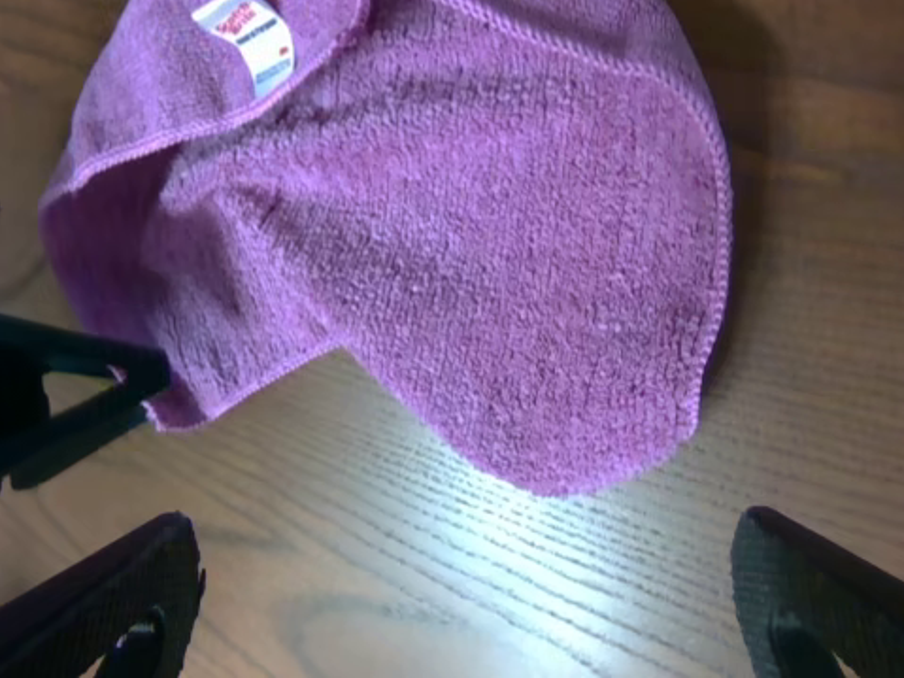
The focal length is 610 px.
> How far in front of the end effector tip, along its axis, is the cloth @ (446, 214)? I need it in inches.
About 5.2in
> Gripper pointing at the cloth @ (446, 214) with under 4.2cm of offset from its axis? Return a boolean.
True
